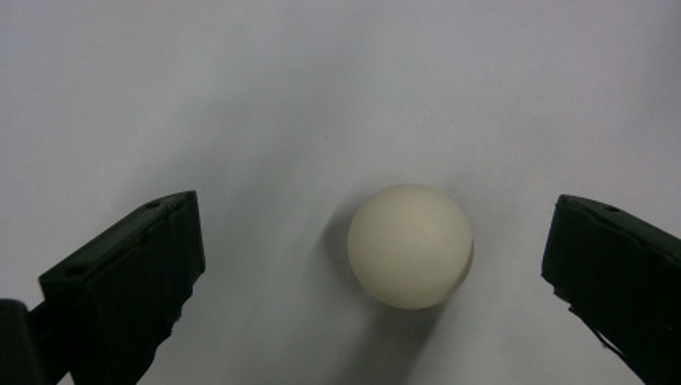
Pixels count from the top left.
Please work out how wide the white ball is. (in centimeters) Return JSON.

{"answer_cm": 3.8}

